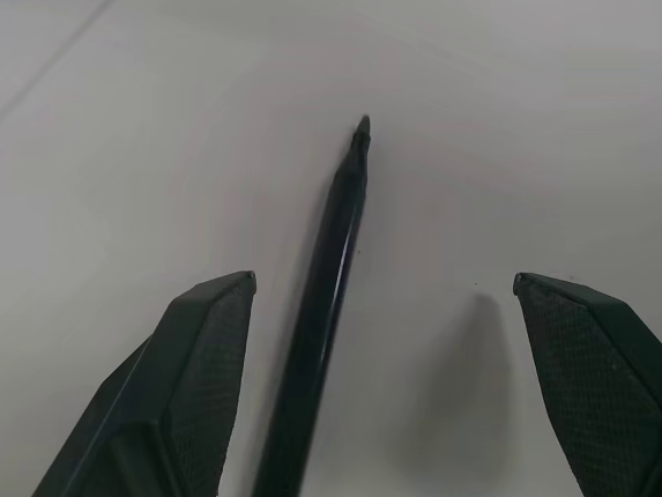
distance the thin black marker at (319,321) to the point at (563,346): 0.05 meters
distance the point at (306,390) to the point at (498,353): 0.04 meters
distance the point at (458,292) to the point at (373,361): 0.03 meters
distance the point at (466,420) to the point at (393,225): 0.05 meters
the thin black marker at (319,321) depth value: 0.11 meters
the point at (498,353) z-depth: 0.10 meters
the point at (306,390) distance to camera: 0.10 meters
